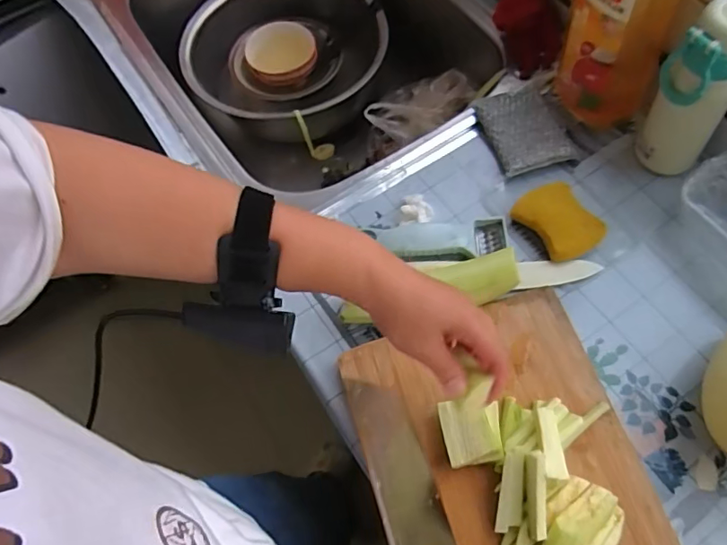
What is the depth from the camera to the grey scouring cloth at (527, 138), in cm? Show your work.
Opposite edges: (506, 92), (544, 169)
True span across the line of sight ~ 10.7 cm
Span in the image = sqrt((544 - 506)**2 + (169 - 92)**2) = 86 px
Focal length ~ 510 px
Distance = focal length * true span / span in the image = 510 * 10.7 / 86 = 63.5 cm
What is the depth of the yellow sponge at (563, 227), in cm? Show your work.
Opposite edges: (528, 191), (588, 252)
True span across the line of sight ~ 9.6 cm
Span in the image = sqrt((588 - 528)**2 + (252 - 191)**2) = 86 px
Distance = focal length * true span / span in the image = 510 * 9.6 / 86 = 56.9 cm
